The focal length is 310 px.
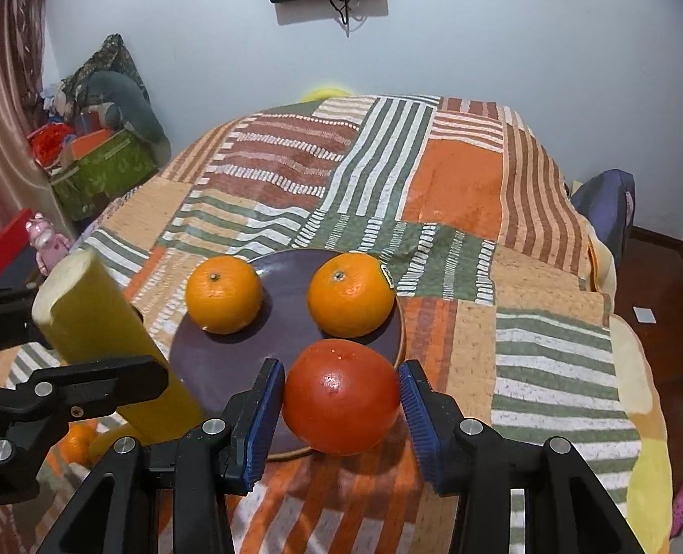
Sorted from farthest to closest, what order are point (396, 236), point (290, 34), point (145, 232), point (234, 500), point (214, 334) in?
1. point (290, 34)
2. point (145, 232)
3. point (396, 236)
4. point (214, 334)
5. point (234, 500)

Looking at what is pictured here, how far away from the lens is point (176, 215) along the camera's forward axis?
0.385 meters

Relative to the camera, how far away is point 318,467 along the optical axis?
15.9 cm

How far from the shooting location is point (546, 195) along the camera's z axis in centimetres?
36.2

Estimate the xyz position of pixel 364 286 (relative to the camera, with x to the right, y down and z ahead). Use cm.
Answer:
(1.6, 0.6, 20.8)

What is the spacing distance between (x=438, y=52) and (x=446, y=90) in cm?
15.8

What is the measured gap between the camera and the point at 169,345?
9.52 inches

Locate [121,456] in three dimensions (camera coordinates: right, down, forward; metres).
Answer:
(-0.056, 0.045, 0.054)

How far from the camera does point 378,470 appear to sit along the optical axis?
0.509 ft

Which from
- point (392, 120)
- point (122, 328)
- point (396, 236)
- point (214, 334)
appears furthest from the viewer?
point (392, 120)

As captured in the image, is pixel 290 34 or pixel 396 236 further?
pixel 290 34

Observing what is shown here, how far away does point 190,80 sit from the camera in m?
1.070

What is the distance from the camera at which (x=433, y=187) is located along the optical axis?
35.0 cm

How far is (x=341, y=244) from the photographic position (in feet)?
1.131

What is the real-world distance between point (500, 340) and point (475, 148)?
0.303 metres

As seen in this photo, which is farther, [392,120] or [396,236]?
[392,120]

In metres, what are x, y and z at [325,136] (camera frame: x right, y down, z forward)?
(-0.024, -0.213, 0.431)

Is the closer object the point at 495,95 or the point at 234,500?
the point at 234,500

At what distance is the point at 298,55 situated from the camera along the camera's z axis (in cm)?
96.9

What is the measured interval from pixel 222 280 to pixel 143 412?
133 mm

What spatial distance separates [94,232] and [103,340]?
0.388 metres

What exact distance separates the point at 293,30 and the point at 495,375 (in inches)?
49.82
